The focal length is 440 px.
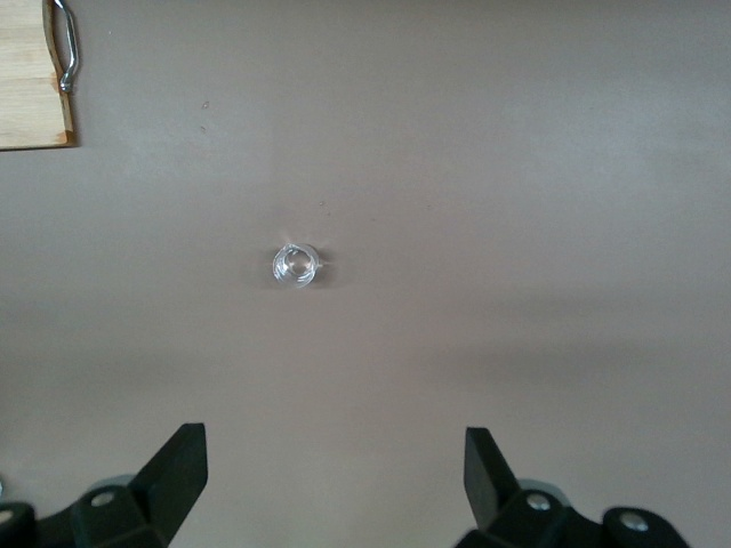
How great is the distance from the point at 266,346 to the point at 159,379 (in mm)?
153

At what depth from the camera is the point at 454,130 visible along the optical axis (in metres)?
0.531

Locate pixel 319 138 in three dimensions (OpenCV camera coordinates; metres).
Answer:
(-0.059, -0.165, 0.532)

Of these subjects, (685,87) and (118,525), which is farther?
(685,87)

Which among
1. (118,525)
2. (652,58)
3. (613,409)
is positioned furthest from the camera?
(613,409)

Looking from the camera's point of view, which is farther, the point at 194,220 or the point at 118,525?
the point at 194,220

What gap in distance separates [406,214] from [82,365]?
472mm

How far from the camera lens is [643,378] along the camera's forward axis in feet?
1.923

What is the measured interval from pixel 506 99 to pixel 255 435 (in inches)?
21.24

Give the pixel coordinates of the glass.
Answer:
[295, 264]

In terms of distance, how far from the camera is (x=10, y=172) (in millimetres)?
539

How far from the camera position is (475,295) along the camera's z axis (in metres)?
0.567

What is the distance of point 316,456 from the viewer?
0.607 meters

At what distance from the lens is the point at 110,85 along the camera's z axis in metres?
0.521

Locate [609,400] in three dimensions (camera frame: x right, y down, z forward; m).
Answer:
(0.325, 0.168, 0.591)

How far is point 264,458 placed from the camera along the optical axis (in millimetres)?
608

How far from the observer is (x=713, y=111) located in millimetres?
526

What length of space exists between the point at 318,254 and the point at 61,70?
1.205ft
